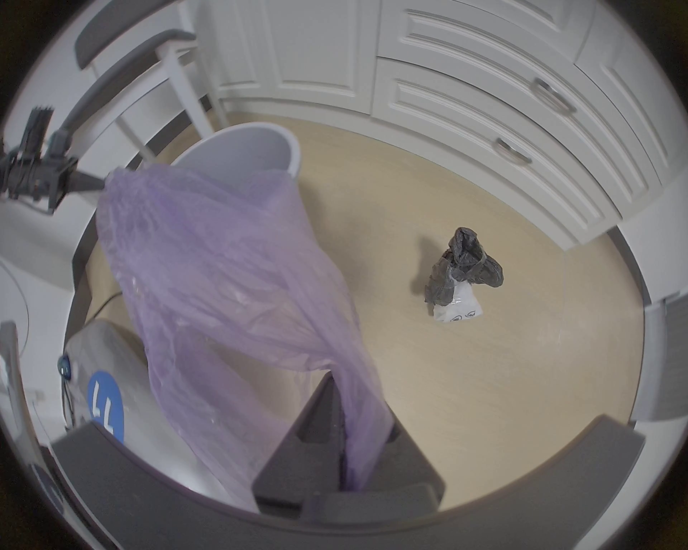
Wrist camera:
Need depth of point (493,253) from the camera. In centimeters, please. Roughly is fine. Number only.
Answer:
40
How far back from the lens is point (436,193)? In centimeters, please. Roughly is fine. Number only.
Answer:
46
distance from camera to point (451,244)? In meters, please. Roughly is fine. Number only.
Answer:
0.26
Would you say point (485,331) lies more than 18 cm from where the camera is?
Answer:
Yes
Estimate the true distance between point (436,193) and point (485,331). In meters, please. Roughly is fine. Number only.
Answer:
0.37
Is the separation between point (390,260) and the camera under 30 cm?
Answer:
No
